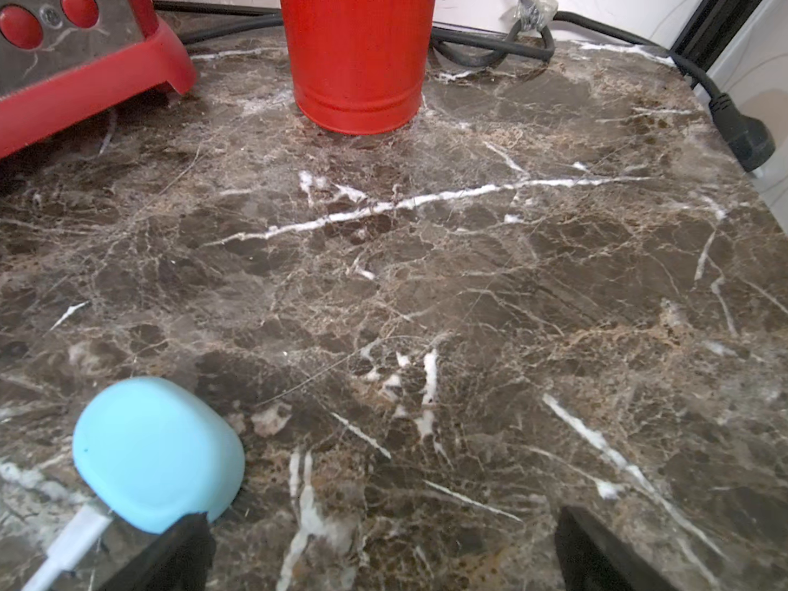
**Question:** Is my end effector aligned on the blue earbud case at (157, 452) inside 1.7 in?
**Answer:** No.

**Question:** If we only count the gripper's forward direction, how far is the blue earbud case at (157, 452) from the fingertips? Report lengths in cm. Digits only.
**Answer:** 2.8

